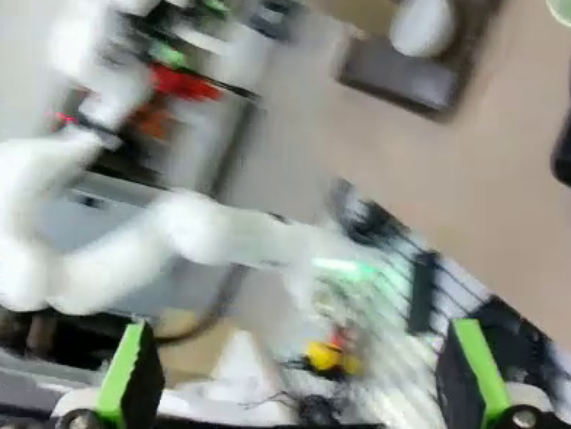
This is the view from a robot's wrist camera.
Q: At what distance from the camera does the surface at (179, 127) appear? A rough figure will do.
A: 432 cm
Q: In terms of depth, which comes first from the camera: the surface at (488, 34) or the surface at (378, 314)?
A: the surface at (488, 34)
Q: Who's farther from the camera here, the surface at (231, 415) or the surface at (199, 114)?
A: the surface at (199, 114)
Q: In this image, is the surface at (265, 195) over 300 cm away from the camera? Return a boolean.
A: true
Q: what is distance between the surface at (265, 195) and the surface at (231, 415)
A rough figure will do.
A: 262 cm
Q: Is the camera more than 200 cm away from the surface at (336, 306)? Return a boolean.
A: false
